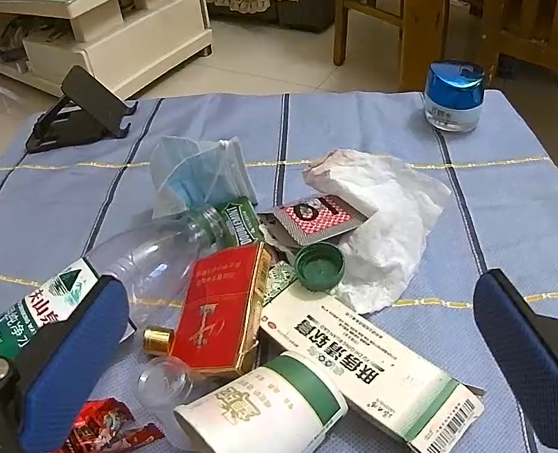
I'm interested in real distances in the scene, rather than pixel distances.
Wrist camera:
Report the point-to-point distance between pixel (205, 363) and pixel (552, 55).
Roughly 32.0 inches
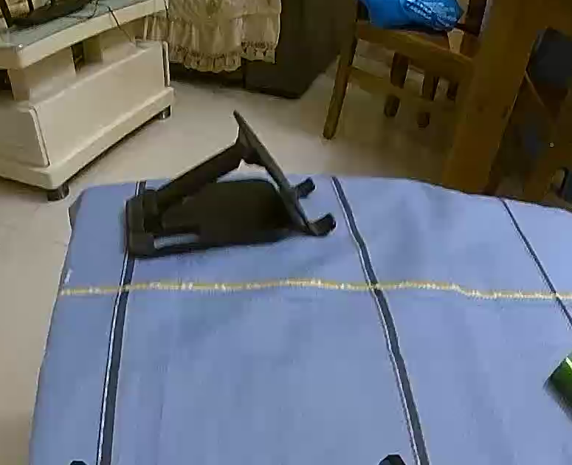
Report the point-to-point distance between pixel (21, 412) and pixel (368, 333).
Roughly 25.8 inches
